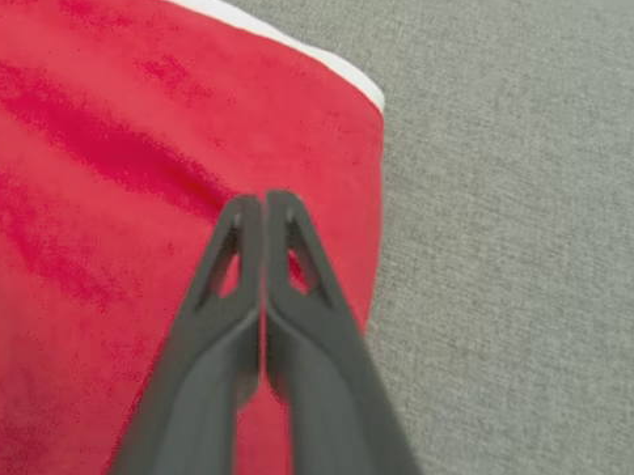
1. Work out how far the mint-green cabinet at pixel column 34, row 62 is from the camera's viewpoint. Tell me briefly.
There isn't a mint-green cabinet in this view.
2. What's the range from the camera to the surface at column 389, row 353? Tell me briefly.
About 7.3 in.
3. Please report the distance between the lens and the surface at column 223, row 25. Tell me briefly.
Estimated at 7.2 in.
